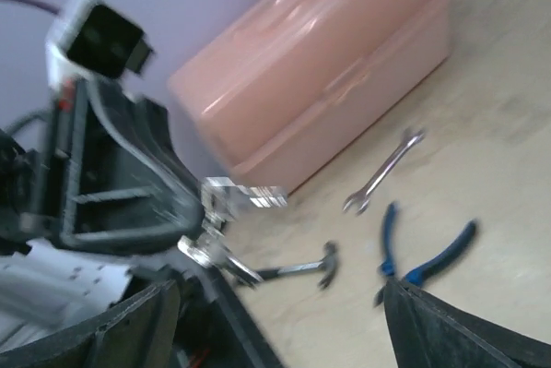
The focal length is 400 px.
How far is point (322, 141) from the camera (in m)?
0.620
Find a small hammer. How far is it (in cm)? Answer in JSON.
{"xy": [324, 266], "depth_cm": 54.3}
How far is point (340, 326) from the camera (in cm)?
49.4
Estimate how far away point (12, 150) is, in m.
0.261
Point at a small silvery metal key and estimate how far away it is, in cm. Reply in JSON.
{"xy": [357, 200], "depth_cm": 59.5}
